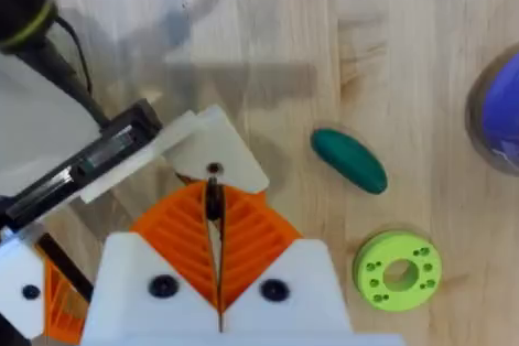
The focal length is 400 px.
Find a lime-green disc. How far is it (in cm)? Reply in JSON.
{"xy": [398, 294], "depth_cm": 42.6}
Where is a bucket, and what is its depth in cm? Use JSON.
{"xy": [510, 92], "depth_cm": 33.6}
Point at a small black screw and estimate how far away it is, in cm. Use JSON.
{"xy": [162, 289], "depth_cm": 13.8}
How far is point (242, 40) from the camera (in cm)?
37.5
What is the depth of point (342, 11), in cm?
37.2
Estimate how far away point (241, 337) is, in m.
0.118
